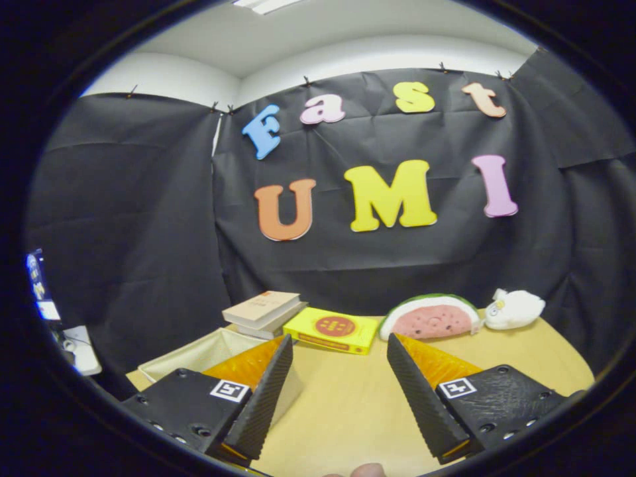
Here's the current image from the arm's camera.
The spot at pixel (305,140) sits 94.4 centimeters from the camera.
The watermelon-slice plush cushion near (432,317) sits 49.0 centimeters from the camera.
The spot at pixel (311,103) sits 91.1 centimeters from the camera.
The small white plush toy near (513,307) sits 37.4 centimeters from the camera.
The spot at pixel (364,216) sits 86.7 centimeters from the camera.
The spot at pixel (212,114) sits 103.4 centimeters from the camera.
